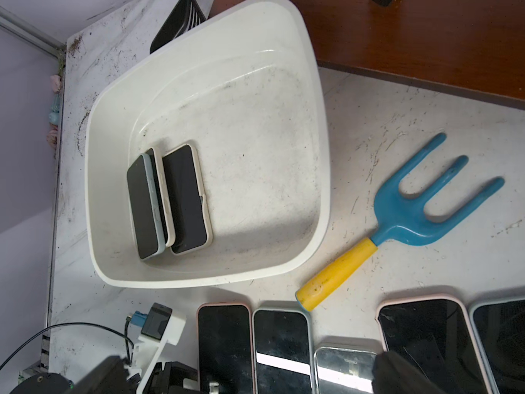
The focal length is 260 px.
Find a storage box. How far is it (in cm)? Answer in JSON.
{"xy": [319, 125], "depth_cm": 23.7}
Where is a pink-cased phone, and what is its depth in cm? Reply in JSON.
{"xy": [225, 338], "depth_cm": 35.4}
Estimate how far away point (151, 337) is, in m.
0.310
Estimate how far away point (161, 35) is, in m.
0.432
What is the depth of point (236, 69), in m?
0.348
